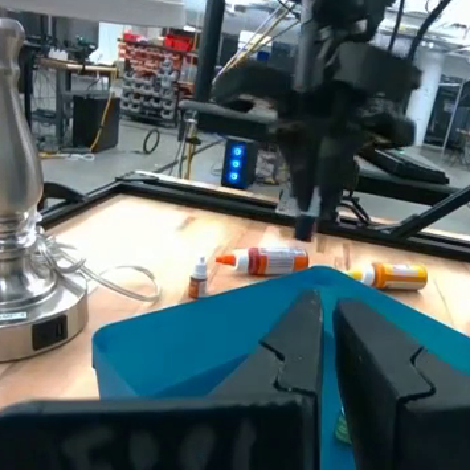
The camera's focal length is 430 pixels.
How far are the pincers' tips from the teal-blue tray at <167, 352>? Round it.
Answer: ~0.26 m.
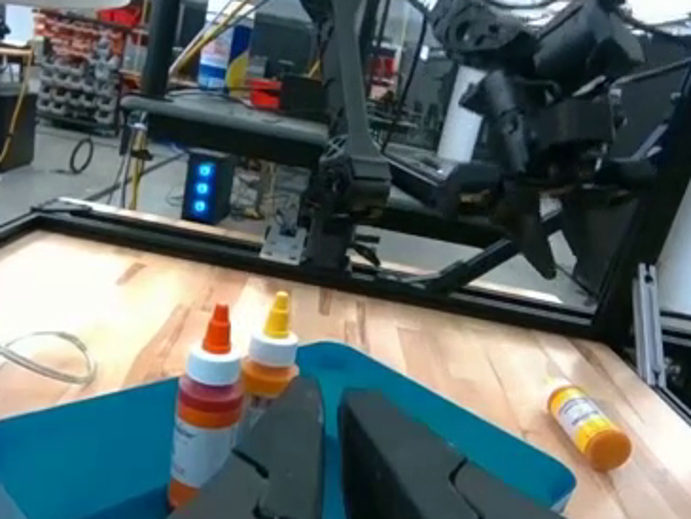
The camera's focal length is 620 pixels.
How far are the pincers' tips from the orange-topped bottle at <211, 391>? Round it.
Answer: ~0.22 m.
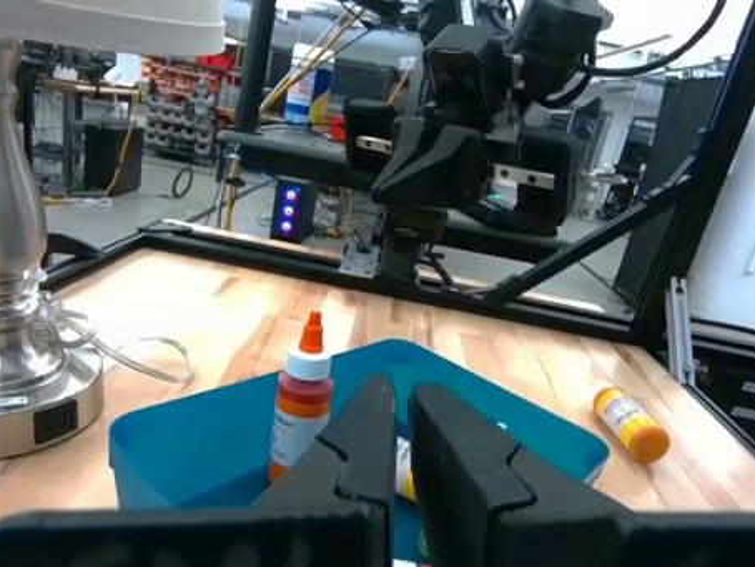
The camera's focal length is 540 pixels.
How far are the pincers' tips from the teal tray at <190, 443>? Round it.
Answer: ~0.26 m.
